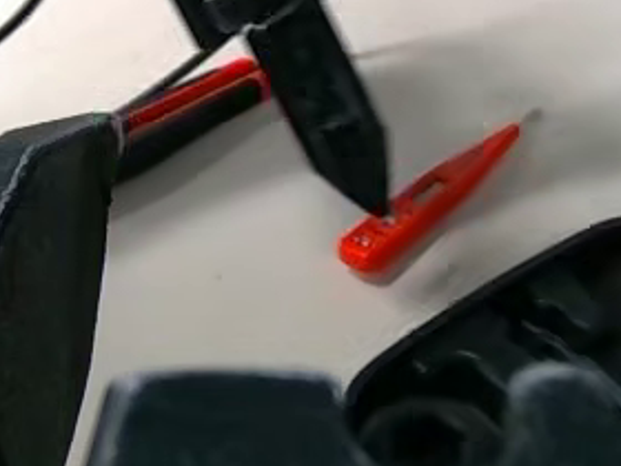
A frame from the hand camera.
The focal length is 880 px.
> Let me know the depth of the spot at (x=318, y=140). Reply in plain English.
Maybe 293 millimeters.
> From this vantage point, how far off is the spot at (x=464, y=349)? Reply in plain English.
About 264 millimeters from the camera.
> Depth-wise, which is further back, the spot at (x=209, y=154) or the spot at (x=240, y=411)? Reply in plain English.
It's the spot at (x=209, y=154).
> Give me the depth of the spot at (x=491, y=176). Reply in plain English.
Roughly 347 millimeters.
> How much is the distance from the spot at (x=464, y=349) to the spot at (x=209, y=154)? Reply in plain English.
The distance is about 178 millimeters.
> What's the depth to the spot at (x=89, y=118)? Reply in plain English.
Estimated at 98 millimeters.
